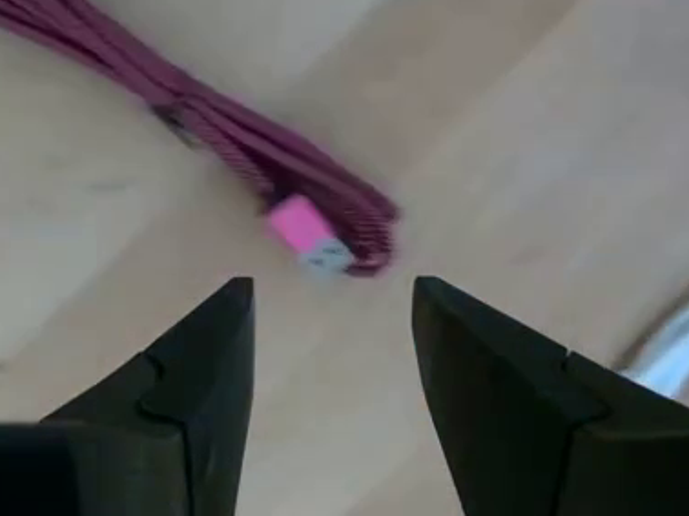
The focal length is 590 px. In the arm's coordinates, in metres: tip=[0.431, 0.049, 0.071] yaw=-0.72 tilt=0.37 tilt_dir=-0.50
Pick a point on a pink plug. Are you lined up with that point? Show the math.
Pink plug: at (308, 236)
Spot straight below the gripper: (224, 199)
Gap right in the image ≈ 0.023 m
Gap up in the image ≈ -0.011 m
Image right, in the arm's axes = (cos(yaw), sin(yaw)) = (cos(-0.72), sin(-0.72)) = (0.752, -0.659)
Image up, in the arm's axes = (-sin(yaw), cos(yaw)) = (0.659, 0.752)
Move = gap right × image right + gap up × image up = 0.023 × (0.752, -0.659) + (-0.011) × (0.659, 0.752) = (0.010, -0.023) m
Goal = tip + move = (0.431, 0.049) + (0.010, -0.023) = (0.441, 0.026) m
Distance to move = √(0.010² + (-0.023)²) = 0.025 m
Lined up (within 0.02 m)? 0.025 ≥ 0.02, so no
